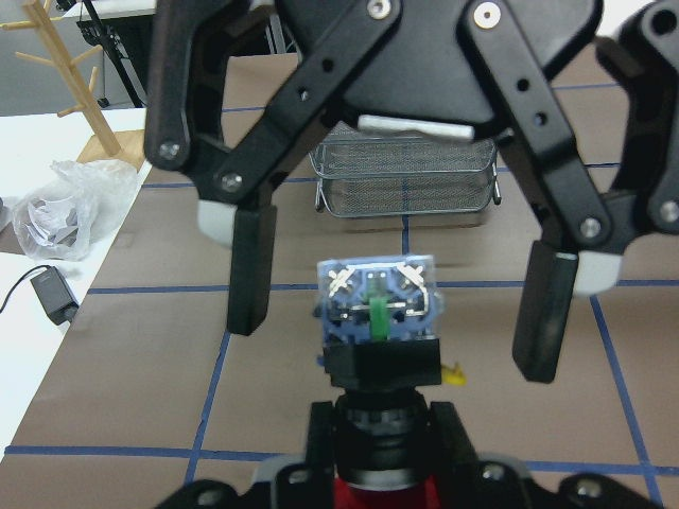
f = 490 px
Query: Where along the depth axis is the surface at (451, 255), counting from the camera? Measure in centimetres.
Result: 70.6 centimeters from the camera.
Query: Where along the depth axis is the surface at (154, 211), counting from the camera? Measure in centimetres.
Result: 84.6 centimeters from the camera.
Query: Where along the depth axis is the surface at (610, 421), counting from the camera? Measure in centimetres.
Result: 52.7 centimeters from the camera.
Query: Where along the depth axis is the surface at (580, 222), counting from the camera? Measure in centimetres.
Result: 12.5 centimeters from the camera.
Query: Where along the depth axis is the surface at (85, 349), counting from the camera? Measure in centimetres.
Result: 67.0 centimeters from the camera.
